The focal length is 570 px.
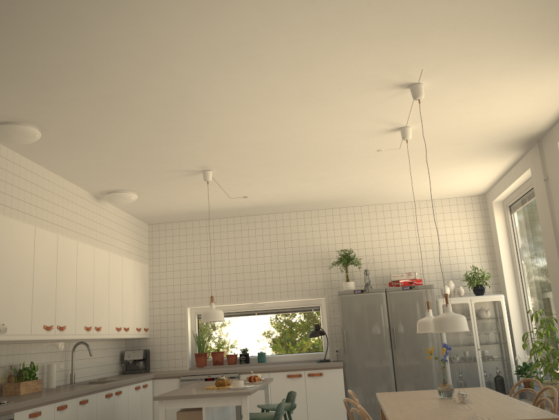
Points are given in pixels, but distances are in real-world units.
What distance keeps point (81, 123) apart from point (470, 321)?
4908mm

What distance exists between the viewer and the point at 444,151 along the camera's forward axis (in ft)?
18.1

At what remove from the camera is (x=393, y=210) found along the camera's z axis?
7.62m

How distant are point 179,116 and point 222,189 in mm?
2217

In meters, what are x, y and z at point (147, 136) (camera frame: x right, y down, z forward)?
(-1.06, -0.59, 4.61)

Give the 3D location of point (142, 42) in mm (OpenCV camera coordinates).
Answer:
(-764, -933, 3169)

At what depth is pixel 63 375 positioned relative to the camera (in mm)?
5941

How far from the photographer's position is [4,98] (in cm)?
375

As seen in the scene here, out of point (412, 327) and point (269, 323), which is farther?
point (269, 323)

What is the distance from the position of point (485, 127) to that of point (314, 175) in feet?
6.05

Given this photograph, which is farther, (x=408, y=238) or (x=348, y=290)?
(x=408, y=238)

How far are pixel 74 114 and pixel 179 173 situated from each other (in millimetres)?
1676

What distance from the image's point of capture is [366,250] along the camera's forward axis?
7557mm

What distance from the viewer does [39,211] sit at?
5.08m

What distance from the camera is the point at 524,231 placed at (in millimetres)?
6663

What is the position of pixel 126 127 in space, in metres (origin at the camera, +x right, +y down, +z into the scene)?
(-1.18, -0.63, 4.40)

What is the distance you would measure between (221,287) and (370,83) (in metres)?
4.45

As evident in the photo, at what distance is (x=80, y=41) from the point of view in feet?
10.2

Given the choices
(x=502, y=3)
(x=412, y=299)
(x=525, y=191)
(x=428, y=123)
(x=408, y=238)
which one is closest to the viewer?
(x=502, y=3)

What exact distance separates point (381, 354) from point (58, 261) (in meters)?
3.75

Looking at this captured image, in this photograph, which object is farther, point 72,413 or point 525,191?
point 525,191

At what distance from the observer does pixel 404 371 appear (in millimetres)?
6697

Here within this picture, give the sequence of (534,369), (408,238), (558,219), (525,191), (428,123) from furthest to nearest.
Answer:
(408,238), (525,191), (534,369), (558,219), (428,123)
